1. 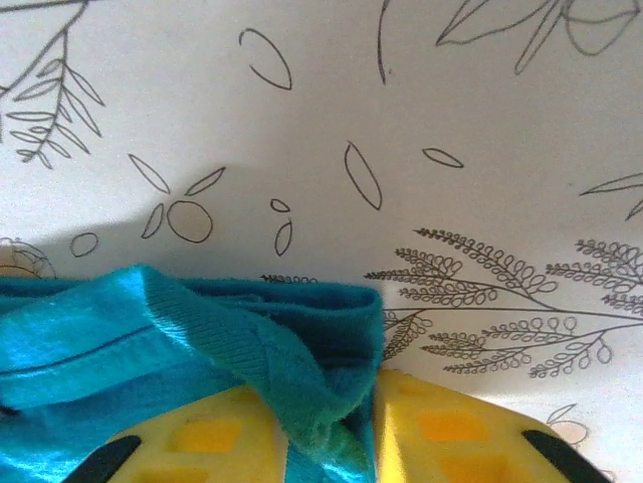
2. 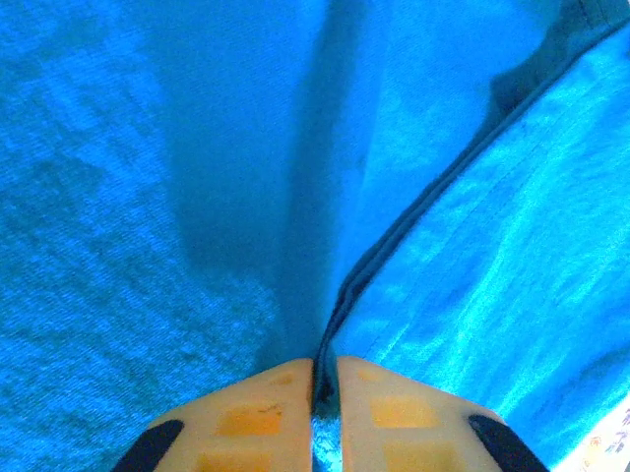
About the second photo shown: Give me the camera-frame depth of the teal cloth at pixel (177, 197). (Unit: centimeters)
Around 7.9 centimeters
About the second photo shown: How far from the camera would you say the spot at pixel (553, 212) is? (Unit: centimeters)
Around 14.4 centimeters
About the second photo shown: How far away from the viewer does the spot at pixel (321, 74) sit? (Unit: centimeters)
Around 9.0 centimeters
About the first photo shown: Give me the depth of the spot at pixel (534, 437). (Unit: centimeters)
Around 6.1 centimeters
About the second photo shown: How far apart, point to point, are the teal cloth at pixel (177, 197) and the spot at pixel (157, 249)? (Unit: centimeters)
Around 1.1 centimeters
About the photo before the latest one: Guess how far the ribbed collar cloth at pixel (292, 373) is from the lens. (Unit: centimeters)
Around 6.8 centimeters
